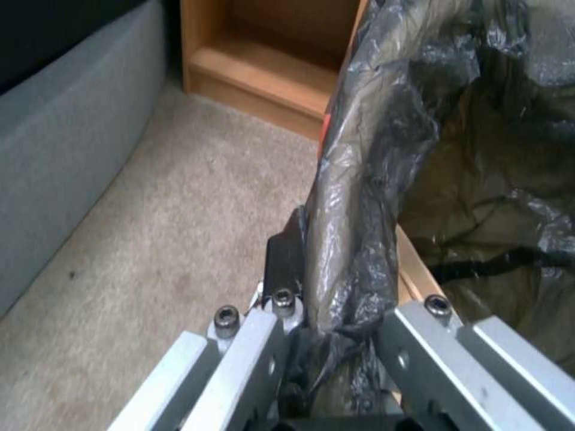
**Let me know the depth of the point at <17, 384>. Roughly is fine.**
36cm

**i need the depth for the point at <184, 123>
Roughly is fine.**
68cm

**For this image, determine the depth of the point at <206, 84>. Roughly is fine.**
74cm

**quick q: the point at <278, 176> farther from cam than the point at <62, 318>?**
yes

**How far is the point at <206, 84> located from the point at <184, 123>? Roughly is fine.**
11cm

**What is the direct line distance between the point at <62, 318> and the point at <102, 134>? Roughly is fine.**
22cm

**If I'm looking through this camera, how far away is the point at <287, 164>? Roughly is fine.**
67cm

